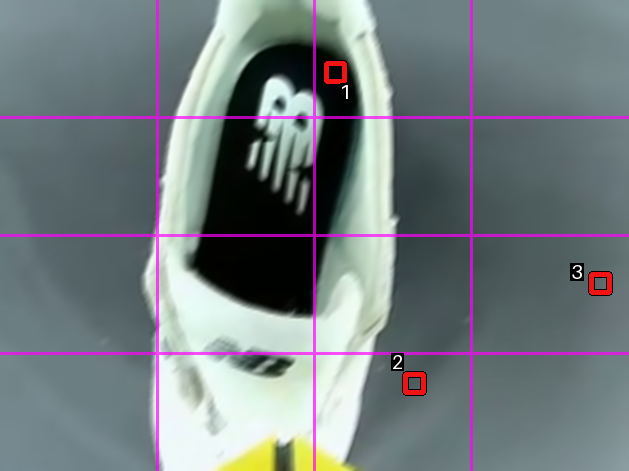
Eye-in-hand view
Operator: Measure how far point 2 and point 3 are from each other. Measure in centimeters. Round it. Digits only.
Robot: 14
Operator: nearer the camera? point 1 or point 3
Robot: point 1
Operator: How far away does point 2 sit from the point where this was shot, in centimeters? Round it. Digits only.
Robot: 23
